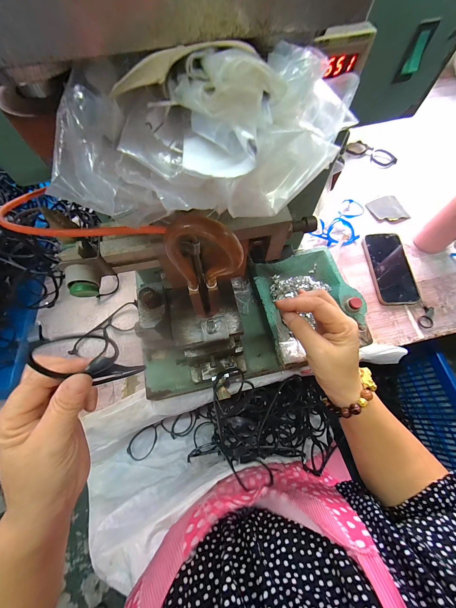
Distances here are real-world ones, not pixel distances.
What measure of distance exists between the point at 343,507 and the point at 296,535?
0.214 ft

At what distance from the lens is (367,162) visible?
0.636 m

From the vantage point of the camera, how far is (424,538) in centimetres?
22.9

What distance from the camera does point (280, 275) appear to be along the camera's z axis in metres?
0.437

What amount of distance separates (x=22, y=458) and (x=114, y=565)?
266mm

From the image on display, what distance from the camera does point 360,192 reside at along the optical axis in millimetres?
594

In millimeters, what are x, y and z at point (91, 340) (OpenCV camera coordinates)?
(-256, 68, 458)

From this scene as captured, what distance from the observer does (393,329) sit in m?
0.459

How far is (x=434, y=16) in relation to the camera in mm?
147

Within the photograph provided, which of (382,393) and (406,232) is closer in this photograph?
(406,232)

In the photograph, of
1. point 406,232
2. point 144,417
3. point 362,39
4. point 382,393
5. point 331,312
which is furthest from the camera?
point 382,393

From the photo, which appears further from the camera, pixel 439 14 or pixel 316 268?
pixel 316 268

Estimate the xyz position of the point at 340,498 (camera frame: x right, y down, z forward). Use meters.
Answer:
(0.130, 0.224, 0.281)

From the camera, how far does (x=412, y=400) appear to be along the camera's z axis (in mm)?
903

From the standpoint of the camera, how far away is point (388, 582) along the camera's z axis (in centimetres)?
18.5

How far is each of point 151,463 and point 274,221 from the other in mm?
498

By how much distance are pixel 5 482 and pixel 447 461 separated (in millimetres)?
1151

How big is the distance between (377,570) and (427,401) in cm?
87.4

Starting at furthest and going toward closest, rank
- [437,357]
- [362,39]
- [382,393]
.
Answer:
1. [382,393]
2. [437,357]
3. [362,39]

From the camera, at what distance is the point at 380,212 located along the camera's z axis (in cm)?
56.1

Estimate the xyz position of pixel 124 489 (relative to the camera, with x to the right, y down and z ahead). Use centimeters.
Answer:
(-18.9, 33.9, 44.6)

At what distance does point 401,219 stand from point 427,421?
2.444ft
